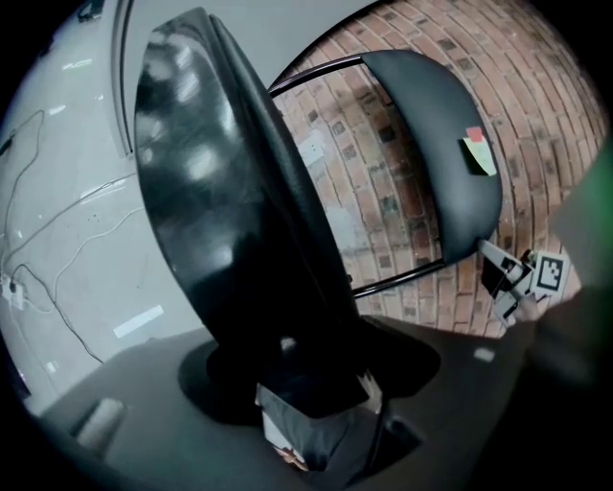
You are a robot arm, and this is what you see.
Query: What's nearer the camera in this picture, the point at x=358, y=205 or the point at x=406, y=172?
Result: the point at x=406, y=172
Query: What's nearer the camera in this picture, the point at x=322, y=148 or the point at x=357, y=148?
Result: the point at x=357, y=148
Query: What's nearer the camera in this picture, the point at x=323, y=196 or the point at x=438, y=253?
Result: the point at x=438, y=253
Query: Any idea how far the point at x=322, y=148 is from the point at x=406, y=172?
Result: 265mm
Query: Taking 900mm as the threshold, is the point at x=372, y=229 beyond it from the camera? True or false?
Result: false
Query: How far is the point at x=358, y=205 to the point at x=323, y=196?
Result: 129mm
